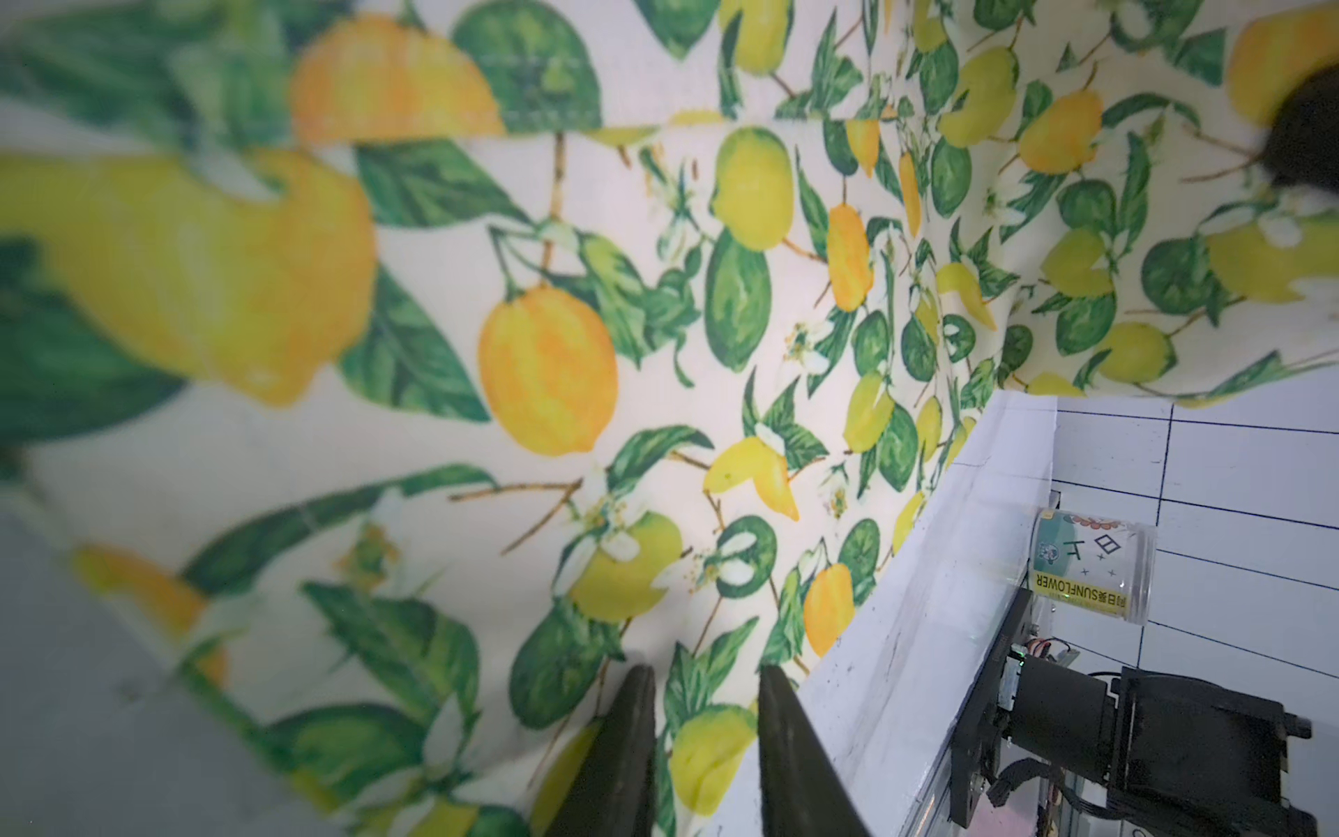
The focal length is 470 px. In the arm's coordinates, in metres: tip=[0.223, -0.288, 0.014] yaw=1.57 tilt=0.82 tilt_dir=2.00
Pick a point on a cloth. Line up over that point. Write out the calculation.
Cloth: at (518, 329)
Spot straight below the gripper: (660, 672)
Error right in the image ≈ -0.029 m
Error up in the image ≈ 0.067 m
Image right, in the arm's axes = (cos(yaw), sin(yaw)) = (cos(1.57), sin(1.57)) = (0.001, 1.000)
Image up, in the arm's axes = (-sin(yaw), cos(yaw)) = (-1.000, 0.001)
Move = error right × image right + error up × image up = -0.029 × (0.001, 1.000) + 0.067 × (-1.000, 0.001) = (-0.067, -0.029) m
New position = tip + move = (0.223, -0.288) + (-0.067, -0.029) = (0.156, -0.317) m
Distance to move = √((-0.067)² + (-0.029)²) = 0.073 m
Already lined up (within 0.02 m)? 0.073 ≥ 0.02, so no
